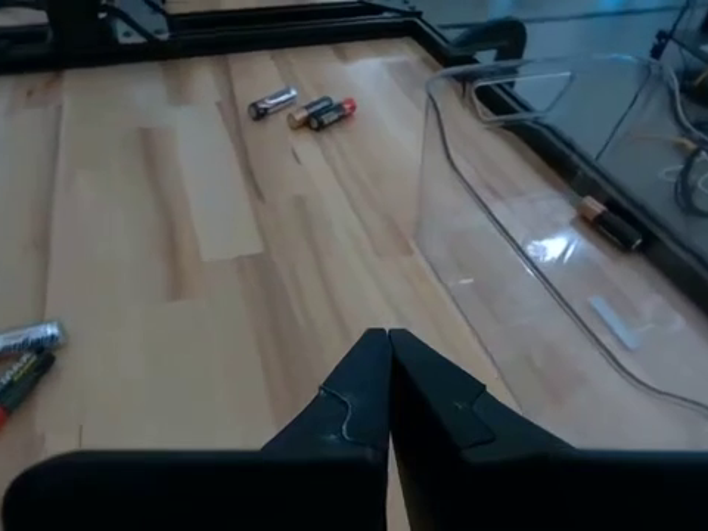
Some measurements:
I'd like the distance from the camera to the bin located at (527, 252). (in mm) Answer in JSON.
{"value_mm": 332}
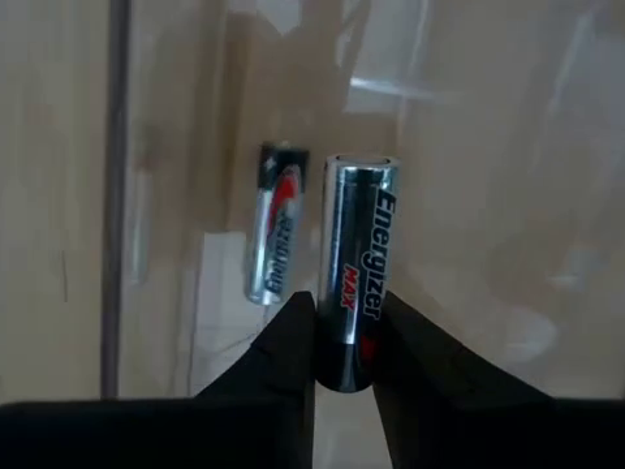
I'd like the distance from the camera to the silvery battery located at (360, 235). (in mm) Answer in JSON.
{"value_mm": 80}
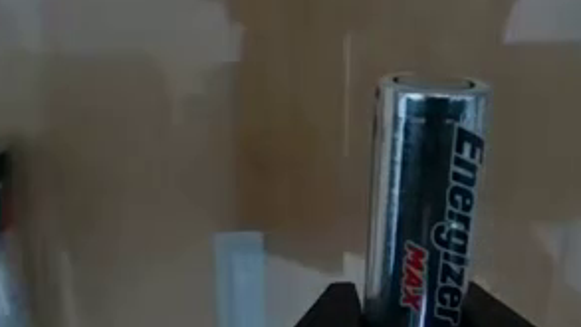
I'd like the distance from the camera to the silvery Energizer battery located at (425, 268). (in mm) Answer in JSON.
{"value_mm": 80}
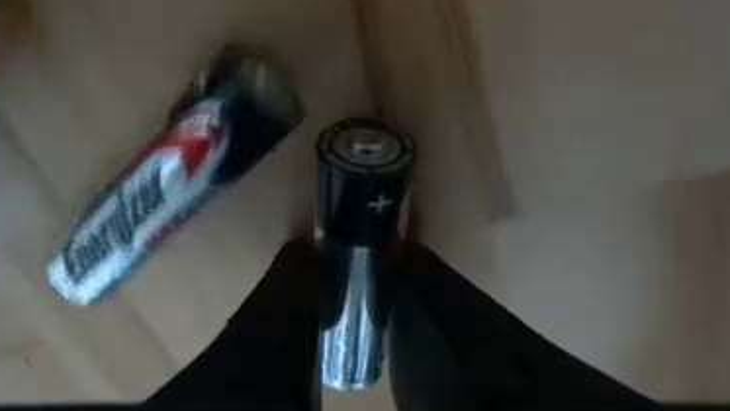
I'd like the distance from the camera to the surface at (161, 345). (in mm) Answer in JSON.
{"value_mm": 138}
